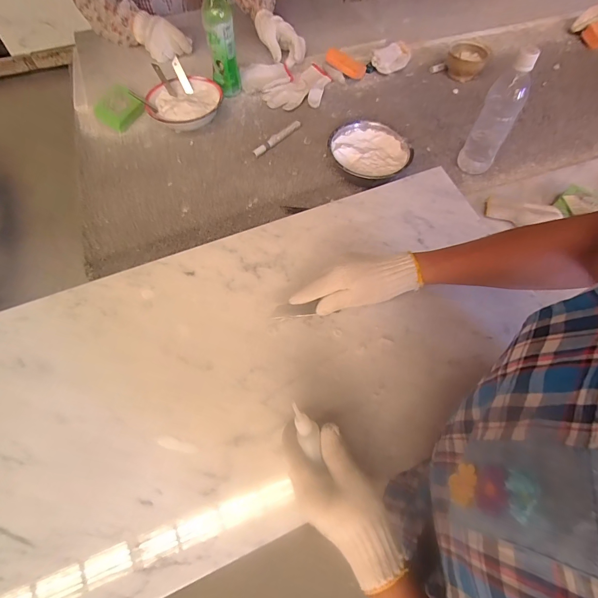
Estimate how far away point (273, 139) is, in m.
0.683
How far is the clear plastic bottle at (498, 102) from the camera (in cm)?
57.4
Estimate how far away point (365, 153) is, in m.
0.609
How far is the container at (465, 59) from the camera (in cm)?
79.2
